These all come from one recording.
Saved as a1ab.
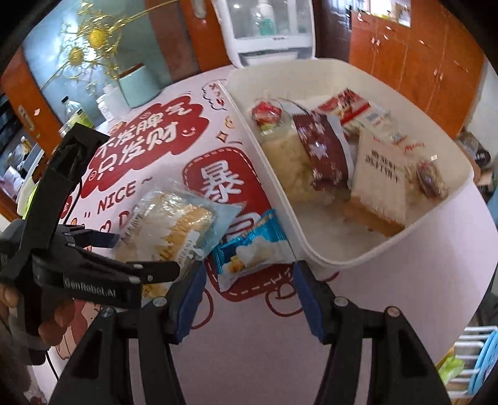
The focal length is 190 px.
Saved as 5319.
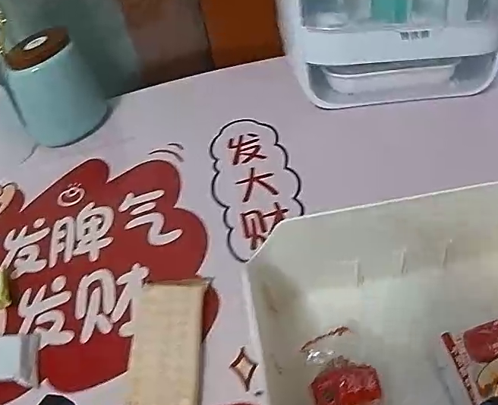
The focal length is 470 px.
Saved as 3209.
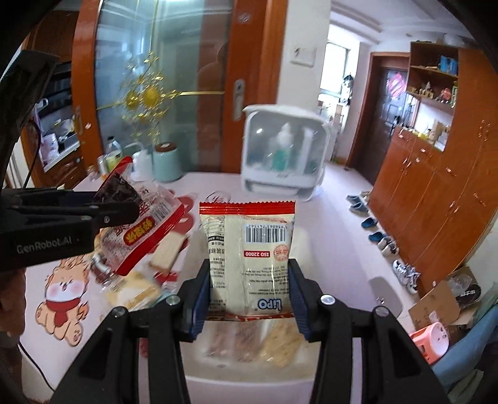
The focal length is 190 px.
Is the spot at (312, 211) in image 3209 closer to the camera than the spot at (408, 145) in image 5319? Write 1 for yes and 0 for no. 0
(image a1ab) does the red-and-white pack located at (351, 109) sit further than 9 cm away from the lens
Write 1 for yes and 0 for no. 1
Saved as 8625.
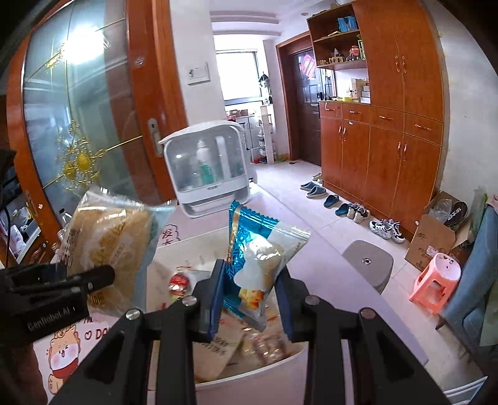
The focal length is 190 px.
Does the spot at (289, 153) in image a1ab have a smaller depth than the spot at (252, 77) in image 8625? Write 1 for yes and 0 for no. 1
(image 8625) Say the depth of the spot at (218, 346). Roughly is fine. 23 cm.
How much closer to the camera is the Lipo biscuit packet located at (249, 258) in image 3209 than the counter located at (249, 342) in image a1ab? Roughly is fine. 3 cm.
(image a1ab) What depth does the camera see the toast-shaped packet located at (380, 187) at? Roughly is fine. 13 cm.
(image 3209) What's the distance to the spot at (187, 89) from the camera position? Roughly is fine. 56 cm.
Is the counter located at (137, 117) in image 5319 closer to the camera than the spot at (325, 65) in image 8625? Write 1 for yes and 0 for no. 1
